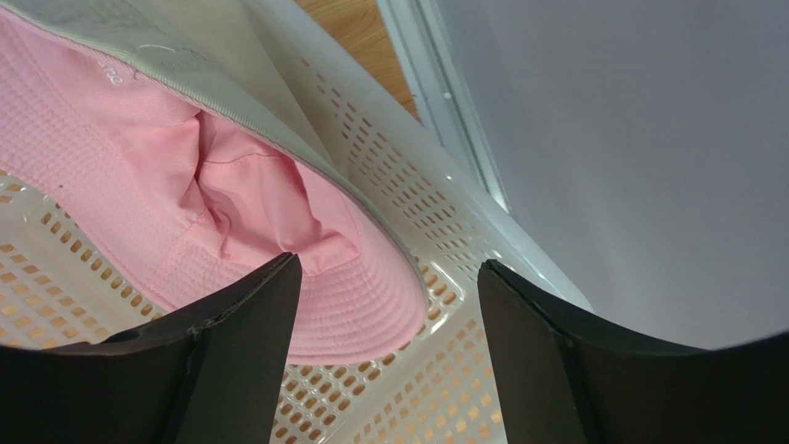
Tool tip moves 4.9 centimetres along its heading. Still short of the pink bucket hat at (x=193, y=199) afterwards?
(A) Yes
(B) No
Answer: (A) Yes
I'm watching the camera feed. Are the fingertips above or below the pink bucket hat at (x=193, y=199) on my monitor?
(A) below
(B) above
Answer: (A) below
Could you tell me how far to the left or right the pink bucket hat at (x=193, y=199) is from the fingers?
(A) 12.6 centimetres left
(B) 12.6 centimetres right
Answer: (A) 12.6 centimetres left
